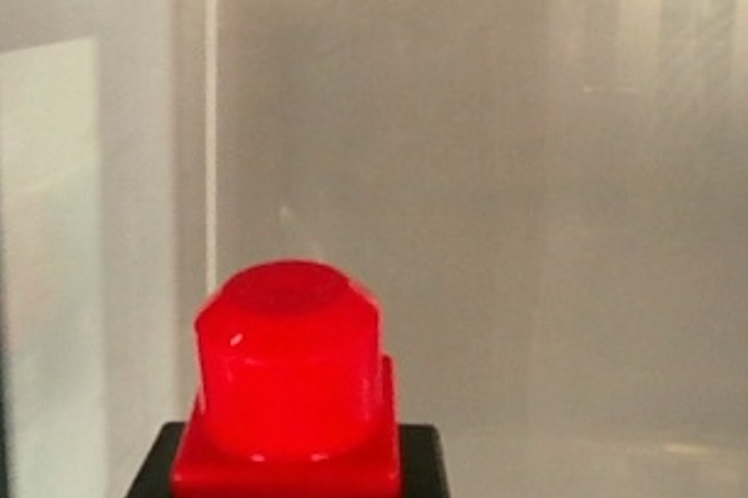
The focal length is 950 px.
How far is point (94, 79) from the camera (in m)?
0.284
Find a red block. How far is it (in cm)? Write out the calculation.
Position in the image: (283, 477)
Endpoints: (172, 472), (400, 472)
Apparent span = 400 - 172 = 228 px
Actual span ≈ 3.0 cm
Depth = focal length × actual span / apparent span = 950 × 3.0 / 228 = 12.5 cm
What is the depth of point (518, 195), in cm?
34.6
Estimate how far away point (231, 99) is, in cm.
34.6
